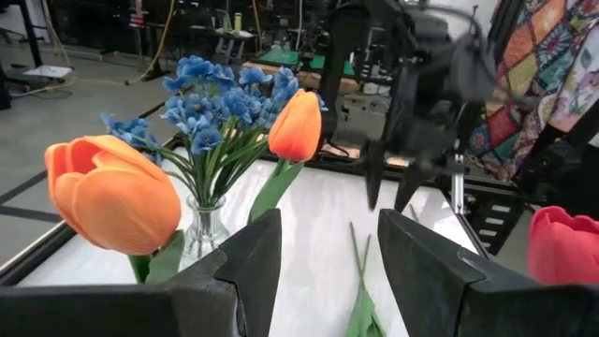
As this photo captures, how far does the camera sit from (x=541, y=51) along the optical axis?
2.789m

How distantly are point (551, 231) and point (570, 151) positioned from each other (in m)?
0.835

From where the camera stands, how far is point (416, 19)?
1.324 feet

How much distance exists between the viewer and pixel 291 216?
0.625m

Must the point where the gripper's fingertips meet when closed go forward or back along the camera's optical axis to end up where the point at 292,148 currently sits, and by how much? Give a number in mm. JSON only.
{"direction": "forward", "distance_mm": 82}

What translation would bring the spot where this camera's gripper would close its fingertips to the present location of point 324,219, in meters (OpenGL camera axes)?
(0.035, -0.081, -0.522)

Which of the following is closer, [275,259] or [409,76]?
[275,259]

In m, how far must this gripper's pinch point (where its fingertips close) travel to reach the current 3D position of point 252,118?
0.245

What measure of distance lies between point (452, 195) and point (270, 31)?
4.207m

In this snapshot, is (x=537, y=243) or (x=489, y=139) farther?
(x=489, y=139)

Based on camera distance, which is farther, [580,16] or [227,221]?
[580,16]

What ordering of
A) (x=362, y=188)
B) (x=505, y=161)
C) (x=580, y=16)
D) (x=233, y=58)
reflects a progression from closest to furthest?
1. (x=362, y=188)
2. (x=580, y=16)
3. (x=505, y=161)
4. (x=233, y=58)

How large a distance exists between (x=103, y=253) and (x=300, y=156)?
43.4 cm

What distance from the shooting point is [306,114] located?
0.190m

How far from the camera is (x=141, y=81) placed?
404.2 cm

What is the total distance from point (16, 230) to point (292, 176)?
203.4 cm

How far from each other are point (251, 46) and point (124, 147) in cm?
463.6

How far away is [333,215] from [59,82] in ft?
13.559

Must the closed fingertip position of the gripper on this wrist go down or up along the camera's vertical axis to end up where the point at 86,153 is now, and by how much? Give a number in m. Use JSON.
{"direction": "up", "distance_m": 0.024}

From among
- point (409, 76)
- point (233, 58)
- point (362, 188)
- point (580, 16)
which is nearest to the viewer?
point (409, 76)

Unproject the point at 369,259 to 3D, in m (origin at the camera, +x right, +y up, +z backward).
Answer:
(0.120, -0.159, -0.546)

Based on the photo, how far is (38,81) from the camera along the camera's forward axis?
10.745 ft

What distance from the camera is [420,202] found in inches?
29.66

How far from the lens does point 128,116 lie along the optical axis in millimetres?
3043

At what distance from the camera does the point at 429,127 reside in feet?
1.239

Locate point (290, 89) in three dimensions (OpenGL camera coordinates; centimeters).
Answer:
(-1.3, 9.1, -33.6)

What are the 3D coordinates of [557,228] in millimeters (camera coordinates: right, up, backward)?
(86, -19, -101)
